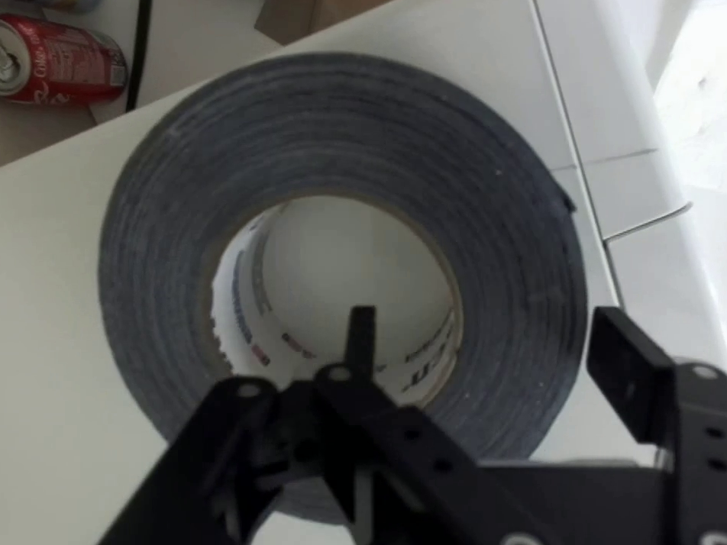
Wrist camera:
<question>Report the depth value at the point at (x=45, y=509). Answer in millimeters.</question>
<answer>Its depth is about 256 millimeters.</answer>
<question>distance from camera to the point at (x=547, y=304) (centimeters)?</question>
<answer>16.3 centimeters or so.</answer>
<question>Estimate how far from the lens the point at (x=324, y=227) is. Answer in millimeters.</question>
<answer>Maybe 224 millimeters.</answer>
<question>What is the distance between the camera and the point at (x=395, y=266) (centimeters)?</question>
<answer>22.4 centimeters.</answer>
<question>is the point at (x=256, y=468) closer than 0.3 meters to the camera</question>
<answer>Yes.</answer>
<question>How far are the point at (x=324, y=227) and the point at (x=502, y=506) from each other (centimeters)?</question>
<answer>It comes to 16.1 centimeters.</answer>
